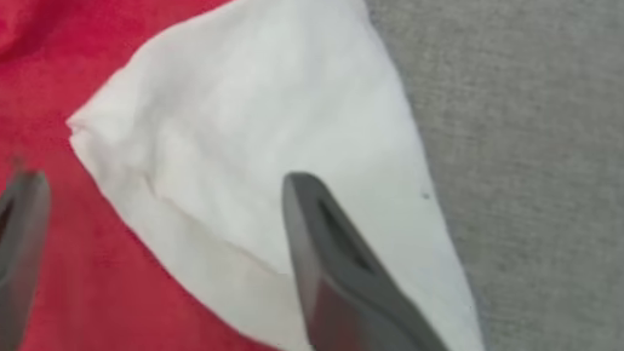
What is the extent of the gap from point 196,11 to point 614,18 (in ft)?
0.39

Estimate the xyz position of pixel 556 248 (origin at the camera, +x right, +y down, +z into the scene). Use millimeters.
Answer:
(60, 18, 170)

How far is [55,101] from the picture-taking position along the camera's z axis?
0.427 ft

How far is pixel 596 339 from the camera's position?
6.61 inches

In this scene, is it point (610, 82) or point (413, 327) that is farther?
point (610, 82)

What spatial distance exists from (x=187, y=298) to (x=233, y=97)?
47 mm

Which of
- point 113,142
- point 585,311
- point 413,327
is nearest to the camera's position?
point 413,327

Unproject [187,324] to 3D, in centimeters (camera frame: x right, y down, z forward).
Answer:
(-2.8, 3.4, 13.3)

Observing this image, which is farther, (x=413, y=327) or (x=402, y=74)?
(x=402, y=74)

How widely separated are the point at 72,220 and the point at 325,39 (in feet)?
0.23

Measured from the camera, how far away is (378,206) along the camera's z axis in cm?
13.9

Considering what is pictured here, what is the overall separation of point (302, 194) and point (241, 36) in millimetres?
50

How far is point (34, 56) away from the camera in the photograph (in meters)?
0.13

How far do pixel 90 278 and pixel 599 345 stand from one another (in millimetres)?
126

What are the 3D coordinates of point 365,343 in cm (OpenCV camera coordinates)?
(0.6, 2.1, 8.0)

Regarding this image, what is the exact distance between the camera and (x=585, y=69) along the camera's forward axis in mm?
183

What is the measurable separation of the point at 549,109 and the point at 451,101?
0.086ft

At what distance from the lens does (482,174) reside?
0.559 feet

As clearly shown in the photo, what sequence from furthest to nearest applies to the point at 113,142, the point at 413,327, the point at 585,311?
the point at 585,311 > the point at 113,142 > the point at 413,327

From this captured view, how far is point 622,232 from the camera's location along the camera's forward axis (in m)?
0.17

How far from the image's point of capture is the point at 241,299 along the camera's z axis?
132 millimetres

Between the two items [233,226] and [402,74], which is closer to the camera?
[233,226]

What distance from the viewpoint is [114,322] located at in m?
0.13
